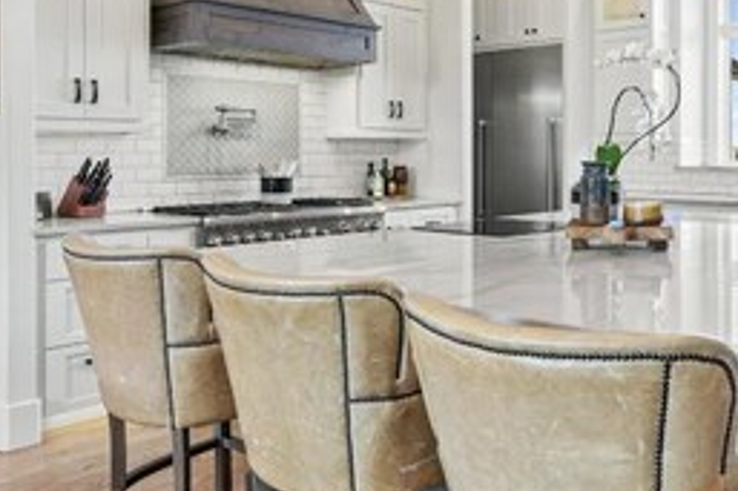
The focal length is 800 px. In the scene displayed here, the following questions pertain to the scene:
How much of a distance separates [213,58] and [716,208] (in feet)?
10.8

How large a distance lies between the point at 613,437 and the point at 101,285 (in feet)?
4.80

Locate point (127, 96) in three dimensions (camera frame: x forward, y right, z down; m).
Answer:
(4.20, -1.16, -0.77)

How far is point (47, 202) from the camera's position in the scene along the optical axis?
405 cm

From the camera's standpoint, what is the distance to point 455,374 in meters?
1.16

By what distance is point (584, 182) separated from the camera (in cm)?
260

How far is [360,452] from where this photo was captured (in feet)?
5.22

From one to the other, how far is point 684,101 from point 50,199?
4.35 meters

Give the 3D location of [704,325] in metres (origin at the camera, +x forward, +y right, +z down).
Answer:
(1.35, 0.59, 0.14)

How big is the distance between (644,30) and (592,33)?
0.48 m

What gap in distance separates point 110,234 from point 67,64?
86cm

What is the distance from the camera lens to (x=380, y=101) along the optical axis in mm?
5174

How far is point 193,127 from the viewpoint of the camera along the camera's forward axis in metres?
4.75

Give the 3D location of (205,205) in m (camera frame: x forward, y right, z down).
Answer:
(4.58, -0.84, -0.24)

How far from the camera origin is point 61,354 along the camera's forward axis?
12.4 ft

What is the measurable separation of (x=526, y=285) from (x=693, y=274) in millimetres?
447

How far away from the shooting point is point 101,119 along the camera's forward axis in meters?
4.11

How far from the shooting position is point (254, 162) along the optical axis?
5033mm
